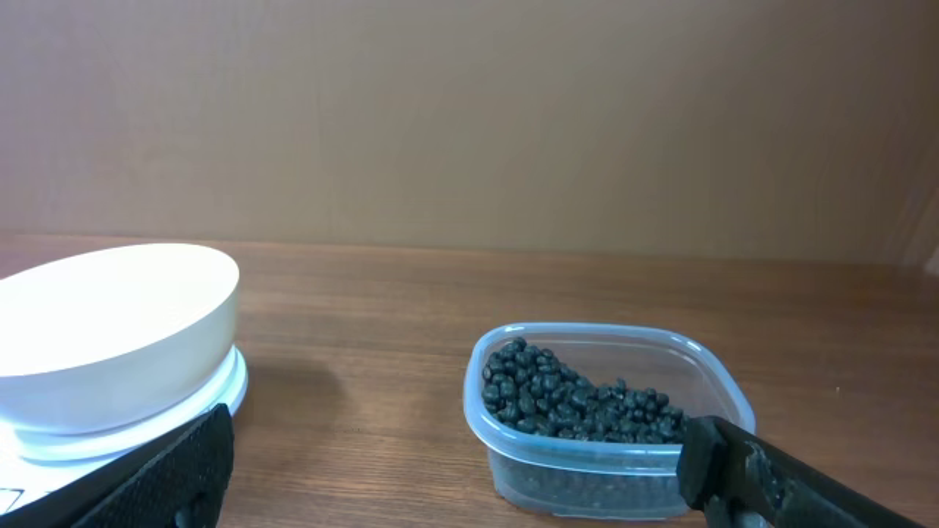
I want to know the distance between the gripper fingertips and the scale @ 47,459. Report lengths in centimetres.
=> 31.6 cm.
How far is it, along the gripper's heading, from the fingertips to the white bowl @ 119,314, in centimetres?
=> 25.2 cm.
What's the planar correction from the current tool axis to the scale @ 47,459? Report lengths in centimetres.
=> 24.6 cm left, 14.9 cm down.
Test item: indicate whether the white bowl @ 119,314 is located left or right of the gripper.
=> Left.
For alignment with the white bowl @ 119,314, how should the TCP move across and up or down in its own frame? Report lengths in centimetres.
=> 27.8 cm left, 12.3 cm down.
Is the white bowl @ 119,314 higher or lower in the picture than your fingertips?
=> Higher.
